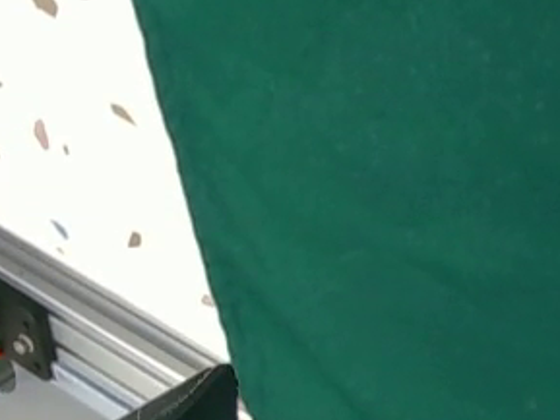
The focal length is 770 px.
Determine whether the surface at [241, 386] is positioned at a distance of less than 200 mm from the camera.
no
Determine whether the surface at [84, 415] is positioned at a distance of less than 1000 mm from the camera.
yes
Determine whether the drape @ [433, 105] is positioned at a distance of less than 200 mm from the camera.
no
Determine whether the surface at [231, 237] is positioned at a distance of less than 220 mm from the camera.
no
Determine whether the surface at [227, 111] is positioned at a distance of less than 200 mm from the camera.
no
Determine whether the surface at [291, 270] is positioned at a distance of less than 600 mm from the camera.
yes
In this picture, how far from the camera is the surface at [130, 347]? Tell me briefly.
485 mm or so.
